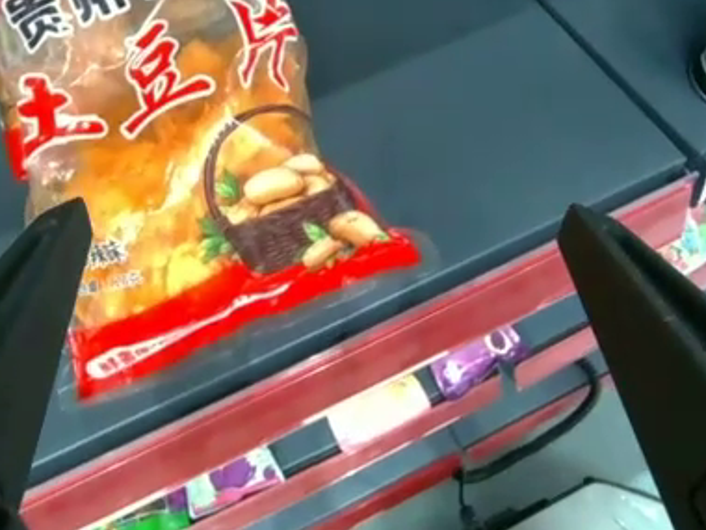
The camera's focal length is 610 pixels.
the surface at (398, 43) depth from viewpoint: 15.4 inches
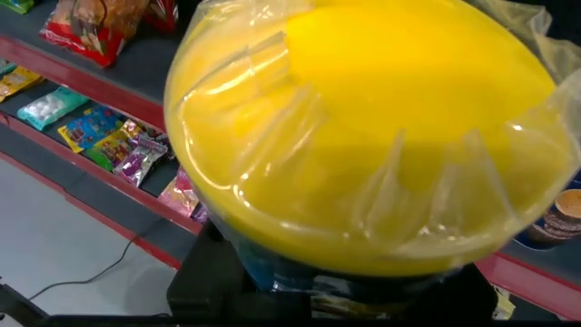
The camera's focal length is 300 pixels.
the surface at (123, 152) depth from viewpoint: 35.3 inches
